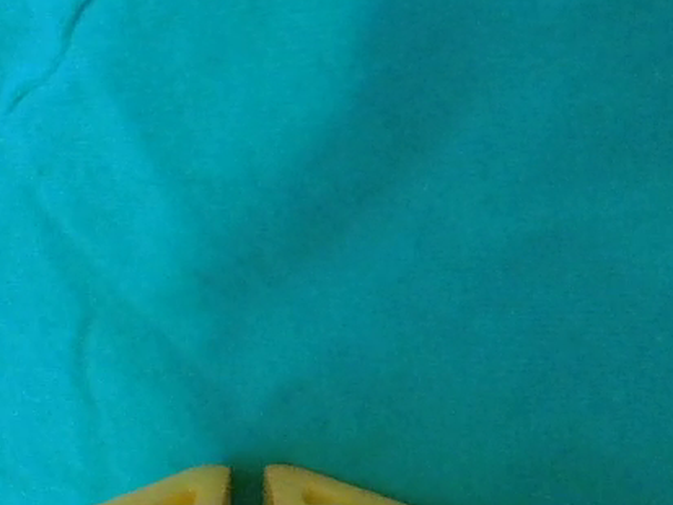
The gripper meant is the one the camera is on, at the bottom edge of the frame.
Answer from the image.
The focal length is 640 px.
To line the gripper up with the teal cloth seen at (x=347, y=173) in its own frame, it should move 0.012 meters right and 0.047 meters up.
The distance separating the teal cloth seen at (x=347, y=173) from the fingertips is 0.049 meters.
